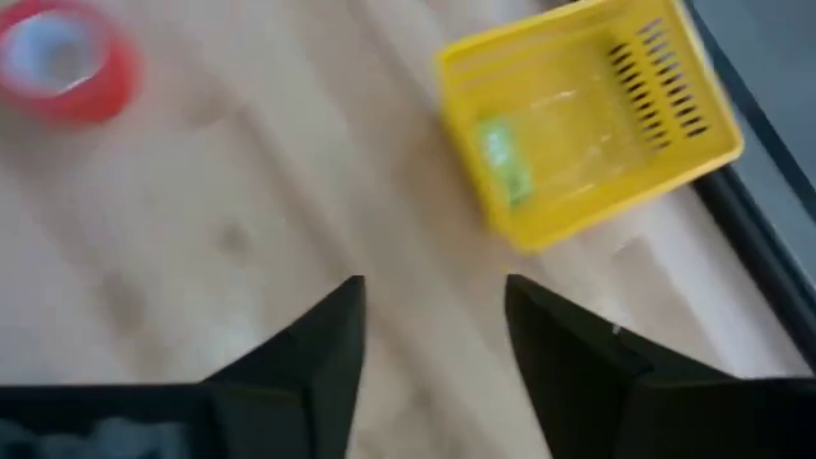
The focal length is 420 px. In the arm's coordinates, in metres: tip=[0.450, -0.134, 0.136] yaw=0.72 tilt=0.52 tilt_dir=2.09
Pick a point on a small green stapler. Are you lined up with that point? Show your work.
Small green stapler: at (502, 161)
Going straight down, the gripper lands at: (398, 294)
Gap right in the picture: about 0.062 m
Gap up in the picture: about 0.080 m
Picture right, in the arm's axes = (cos(yaw), sin(yaw)) = (cos(0.72), sin(0.72)) = (0.752, 0.659)
Picture up, in the arm's axes = (-sin(yaw), cos(yaw)) = (-0.659, 0.752)
Move = gap right * picture right + gap up * picture up = 0.062 * (0.752, 0.659) + 0.080 * (-0.659, 0.752) = (-0.006, 0.101) m
Goal = tip + move = (0.450, -0.134) + (-0.006, 0.101) = (0.444, -0.033) m
Distance to move = sqrt((-0.006)^2 + 0.101^2) = 0.101 m
Lined up (within 0.02 m)? 0.101 >= 0.02, so no
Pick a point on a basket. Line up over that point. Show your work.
Basket: at (593, 121)
Going straight down, the gripper lands at: (398, 294)
Gap right in the picture: about 0.128 m
Gap up in the picture: about 0.113 m
Picture right, in the arm's axes = (cos(yaw), sin(yaw)) = (cos(0.72), sin(0.72)) = (0.752, 0.659)
Picture up, in the arm's axes = (-sin(yaw), cos(yaw)) = (-0.659, 0.752)
Move = gap right * picture right + gap up * picture up = 0.128 * (0.752, 0.659) + 0.113 * (-0.659, 0.752) = (0.022, 0.169) m
Goal = tip + move = (0.450, -0.134) + (0.022, 0.169) = (0.472, 0.035) m
Distance to move = sqrt(0.022^2 + 0.169^2) = 0.170 m
Already lined up (within 0.02 m)? 0.170 >= 0.02, so no
